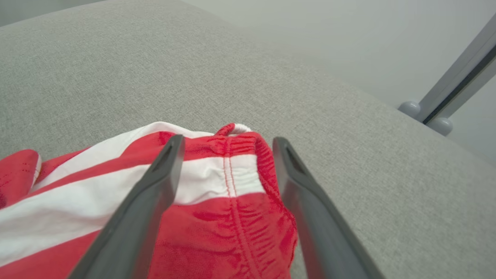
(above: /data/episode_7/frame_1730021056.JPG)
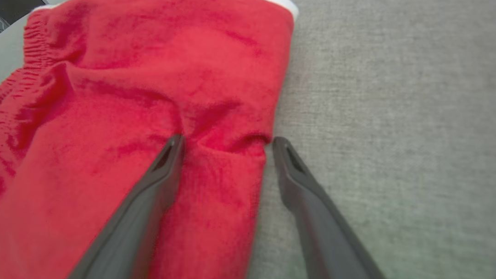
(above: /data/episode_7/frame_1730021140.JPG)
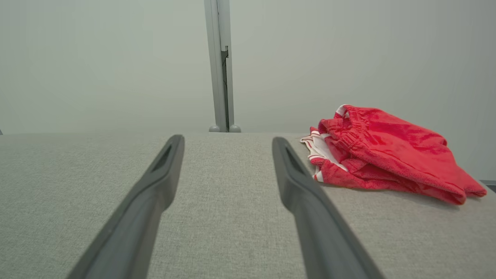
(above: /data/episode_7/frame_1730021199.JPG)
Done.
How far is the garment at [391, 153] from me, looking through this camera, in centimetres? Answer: The camera's distance to the garment at [391, 153] comes out to 29.3 cm.
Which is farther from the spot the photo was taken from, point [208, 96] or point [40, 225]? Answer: Of point [208, 96] and point [40, 225], the camera is farther from point [208, 96].
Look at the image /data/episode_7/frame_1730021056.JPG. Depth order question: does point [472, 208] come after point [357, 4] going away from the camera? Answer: no
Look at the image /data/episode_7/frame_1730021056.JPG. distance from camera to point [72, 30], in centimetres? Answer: Point [72, 30] appears at a camera distance of 30.7 cm.
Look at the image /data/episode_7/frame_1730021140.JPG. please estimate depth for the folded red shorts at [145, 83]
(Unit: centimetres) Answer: The camera is separated from the folded red shorts at [145, 83] by 10.0 cm.
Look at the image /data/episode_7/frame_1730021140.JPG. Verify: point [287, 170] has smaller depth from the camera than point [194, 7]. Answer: yes
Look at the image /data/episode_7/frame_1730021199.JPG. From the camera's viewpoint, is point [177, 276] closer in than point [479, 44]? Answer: yes
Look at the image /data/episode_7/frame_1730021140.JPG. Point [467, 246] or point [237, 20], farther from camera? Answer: Of point [467, 246] and point [237, 20], the one sitting further away is point [237, 20].
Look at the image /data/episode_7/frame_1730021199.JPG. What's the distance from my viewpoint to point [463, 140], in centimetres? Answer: The depth at point [463, 140] is 74.3 cm.
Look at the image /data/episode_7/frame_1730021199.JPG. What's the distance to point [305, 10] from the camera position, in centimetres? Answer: Point [305, 10] sits 59.3 cm from the camera.
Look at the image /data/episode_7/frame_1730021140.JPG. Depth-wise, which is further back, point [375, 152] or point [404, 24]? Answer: Depth comparison of point [375, 152] and point [404, 24]: the farther is point [404, 24].
